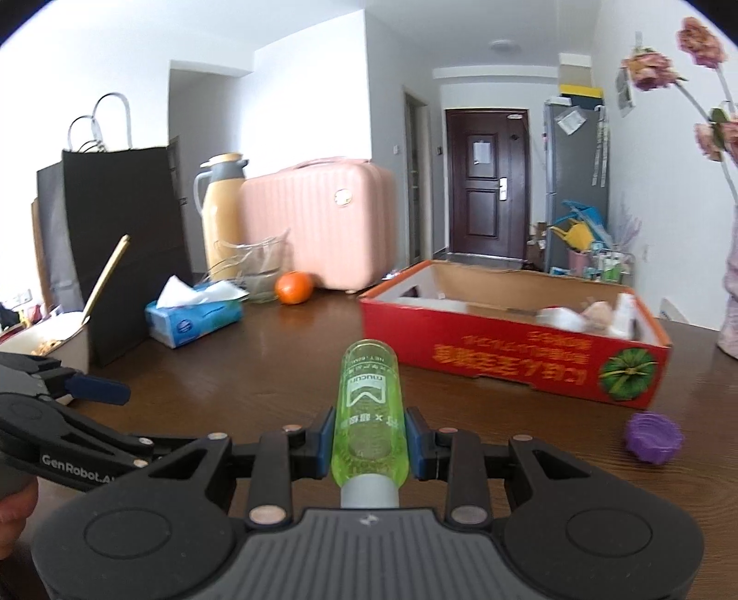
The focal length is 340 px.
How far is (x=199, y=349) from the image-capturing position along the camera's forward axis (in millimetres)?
437

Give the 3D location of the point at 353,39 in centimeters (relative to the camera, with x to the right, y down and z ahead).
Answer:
(-14.8, -255.8, 217.1)

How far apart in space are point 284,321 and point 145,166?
1.240 ft

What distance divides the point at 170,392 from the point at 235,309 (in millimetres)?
205

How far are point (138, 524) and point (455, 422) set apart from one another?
0.266 meters

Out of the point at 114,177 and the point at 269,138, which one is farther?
the point at 269,138

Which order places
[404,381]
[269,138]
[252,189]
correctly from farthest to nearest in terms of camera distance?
[269,138] > [252,189] > [404,381]

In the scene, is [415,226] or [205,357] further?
[415,226]

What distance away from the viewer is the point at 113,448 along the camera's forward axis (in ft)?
0.357

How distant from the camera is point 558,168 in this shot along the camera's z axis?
7.667 feet

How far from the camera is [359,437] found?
0.116m

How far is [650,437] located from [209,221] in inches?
33.55

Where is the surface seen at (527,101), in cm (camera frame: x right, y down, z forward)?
(206.4, -304.3, 339.5)

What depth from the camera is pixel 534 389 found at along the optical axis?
311 mm

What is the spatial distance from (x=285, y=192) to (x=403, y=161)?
3064 mm

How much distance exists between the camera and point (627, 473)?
0.633 ft

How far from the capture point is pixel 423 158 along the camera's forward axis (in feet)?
12.349

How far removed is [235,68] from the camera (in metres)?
2.519

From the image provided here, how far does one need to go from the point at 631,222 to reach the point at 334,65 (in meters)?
2.671

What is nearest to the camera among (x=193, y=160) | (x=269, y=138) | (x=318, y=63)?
(x=318, y=63)

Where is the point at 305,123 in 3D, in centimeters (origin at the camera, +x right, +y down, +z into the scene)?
(-59.9, -194.0, 270.5)

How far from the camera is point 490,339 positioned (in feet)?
1.027

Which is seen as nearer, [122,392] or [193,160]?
[122,392]
